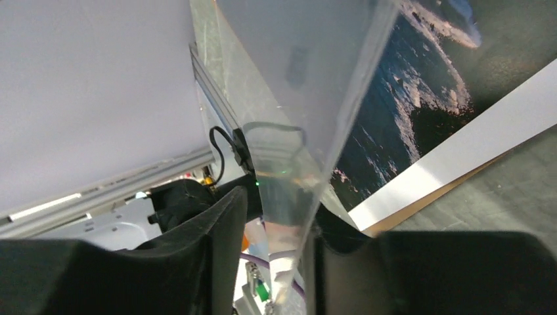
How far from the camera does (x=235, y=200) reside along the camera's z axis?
0.122 m

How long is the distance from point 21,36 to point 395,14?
466 mm

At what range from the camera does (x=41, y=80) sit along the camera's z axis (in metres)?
0.417

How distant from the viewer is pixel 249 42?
284 mm

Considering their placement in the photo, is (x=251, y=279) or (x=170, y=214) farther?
(x=251, y=279)

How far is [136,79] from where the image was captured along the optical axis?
497mm

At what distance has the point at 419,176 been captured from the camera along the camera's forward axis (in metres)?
0.152

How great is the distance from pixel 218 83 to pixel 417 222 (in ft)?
1.195

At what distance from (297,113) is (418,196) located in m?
0.125

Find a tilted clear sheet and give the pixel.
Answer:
[309, 79]

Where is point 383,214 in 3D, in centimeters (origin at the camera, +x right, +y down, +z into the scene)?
(6.7, 3.9, 19.2)

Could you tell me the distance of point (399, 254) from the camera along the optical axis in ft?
0.111

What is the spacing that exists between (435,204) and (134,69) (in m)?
0.501

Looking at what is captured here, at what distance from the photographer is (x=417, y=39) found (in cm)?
12.4

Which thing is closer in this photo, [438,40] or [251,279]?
[438,40]

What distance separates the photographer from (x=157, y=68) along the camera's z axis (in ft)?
1.654

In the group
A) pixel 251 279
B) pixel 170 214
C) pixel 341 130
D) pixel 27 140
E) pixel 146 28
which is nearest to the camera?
pixel 341 130

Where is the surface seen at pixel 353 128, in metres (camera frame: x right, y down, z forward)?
(0.046, -0.018, 0.185)
